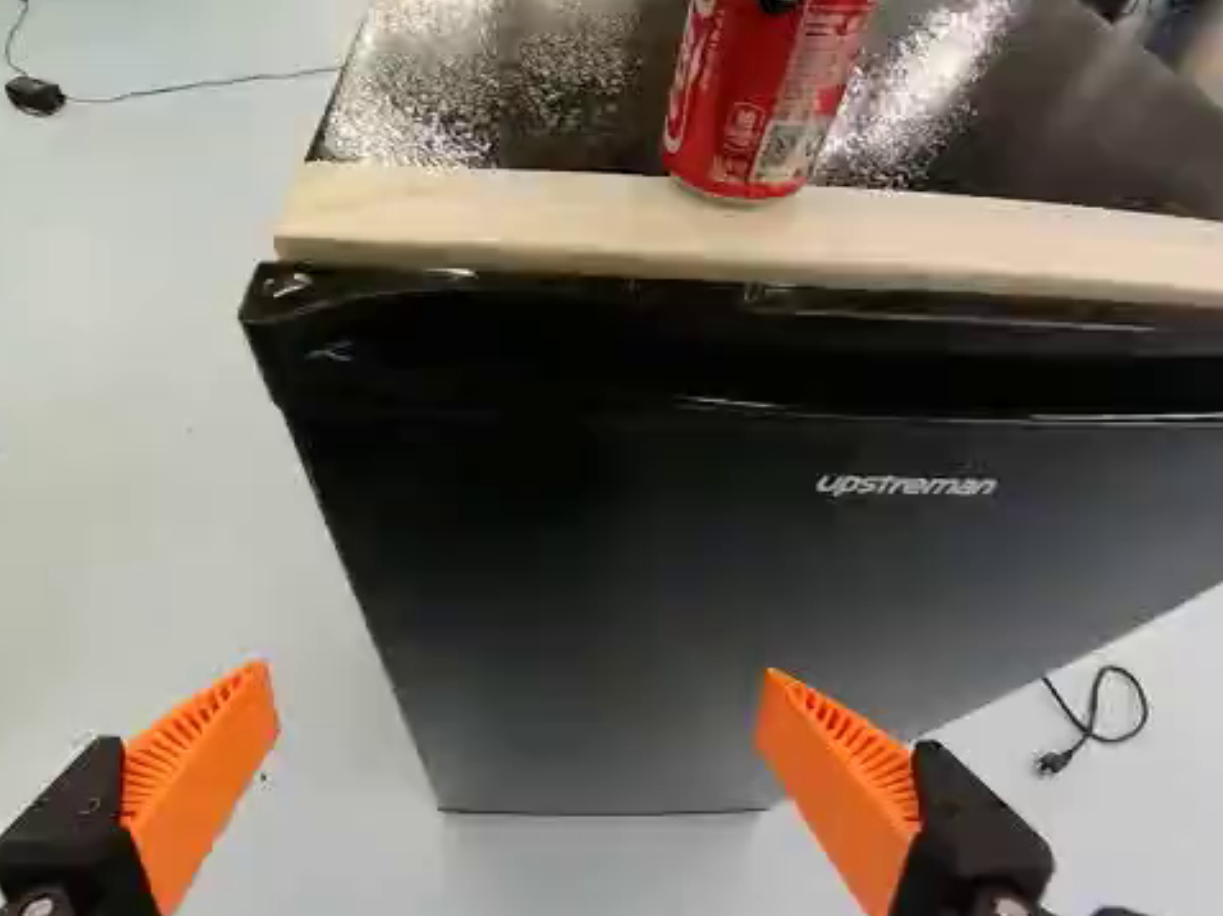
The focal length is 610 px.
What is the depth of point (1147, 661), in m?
1.05
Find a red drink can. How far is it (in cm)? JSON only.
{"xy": [784, 62], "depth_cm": 18.4}
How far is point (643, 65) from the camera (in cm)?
29.5
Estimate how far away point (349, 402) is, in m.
0.21
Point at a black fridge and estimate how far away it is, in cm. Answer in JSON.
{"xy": [576, 576], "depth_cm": 31.2}
